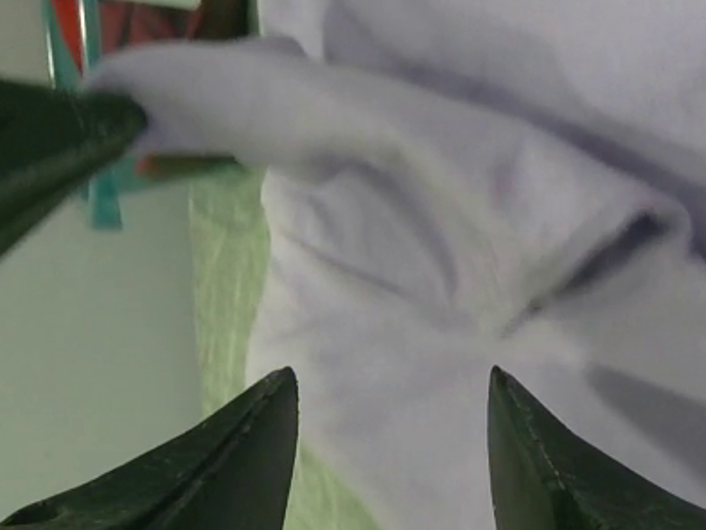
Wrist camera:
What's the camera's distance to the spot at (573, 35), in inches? About 6.6 inches from the camera.
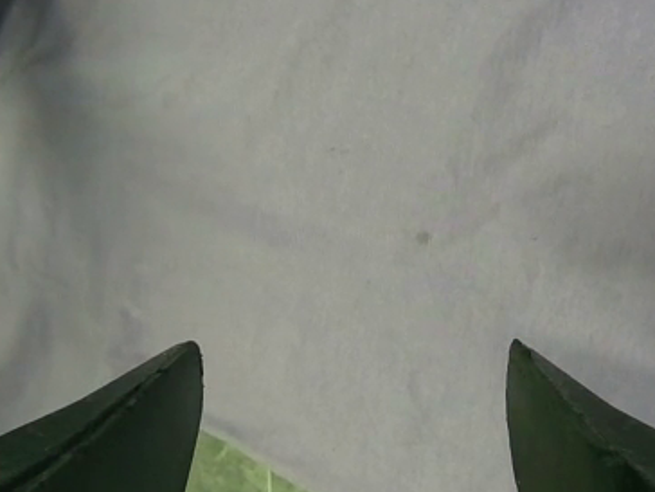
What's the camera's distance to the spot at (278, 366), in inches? About 10.8 inches from the camera.
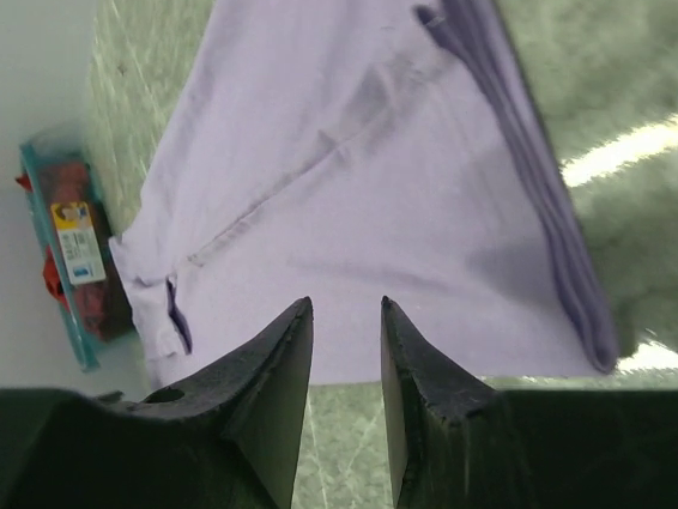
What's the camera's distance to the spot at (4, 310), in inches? About 33.3 inches from the camera.
